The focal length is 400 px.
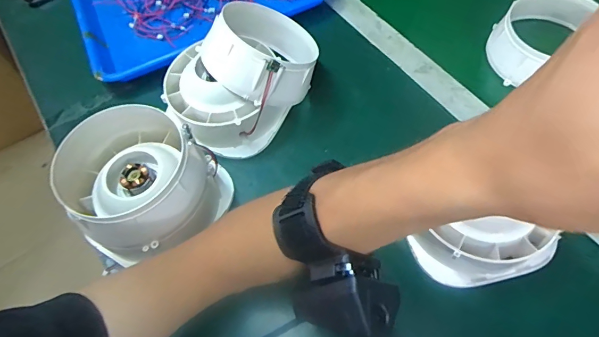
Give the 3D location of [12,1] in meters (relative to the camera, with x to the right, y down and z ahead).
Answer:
(-0.448, -0.261, 0.616)

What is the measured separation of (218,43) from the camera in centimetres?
40.3

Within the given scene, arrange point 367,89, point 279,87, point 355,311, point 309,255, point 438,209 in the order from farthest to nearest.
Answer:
point 367,89 → point 279,87 → point 309,255 → point 355,311 → point 438,209

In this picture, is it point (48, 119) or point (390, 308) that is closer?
point (390, 308)

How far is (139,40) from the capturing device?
54.0cm

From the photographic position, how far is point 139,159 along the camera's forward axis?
37.4 cm

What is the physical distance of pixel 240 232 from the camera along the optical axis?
0.300 metres

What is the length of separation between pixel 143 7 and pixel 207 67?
0.725ft

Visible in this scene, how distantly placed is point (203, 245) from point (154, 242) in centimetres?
7.0

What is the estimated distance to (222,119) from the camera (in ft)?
1.366

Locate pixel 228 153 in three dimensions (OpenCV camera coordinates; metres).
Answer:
(-0.078, -0.016, 0.436)

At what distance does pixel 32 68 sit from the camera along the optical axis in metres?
0.501

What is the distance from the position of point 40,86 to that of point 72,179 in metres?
0.202

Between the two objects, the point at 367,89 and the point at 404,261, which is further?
the point at 367,89

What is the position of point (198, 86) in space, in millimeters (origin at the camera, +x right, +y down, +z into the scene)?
(-109, -88, 425)

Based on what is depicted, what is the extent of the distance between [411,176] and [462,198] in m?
0.025

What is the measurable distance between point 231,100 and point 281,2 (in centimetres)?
20.4

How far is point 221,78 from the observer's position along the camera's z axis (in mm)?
407

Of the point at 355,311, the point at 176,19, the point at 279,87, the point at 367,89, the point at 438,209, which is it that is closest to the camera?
the point at 438,209

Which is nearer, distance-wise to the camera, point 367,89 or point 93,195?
point 93,195

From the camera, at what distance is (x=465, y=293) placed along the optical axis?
0.358m

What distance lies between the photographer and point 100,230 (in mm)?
325

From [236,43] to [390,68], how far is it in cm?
19.9
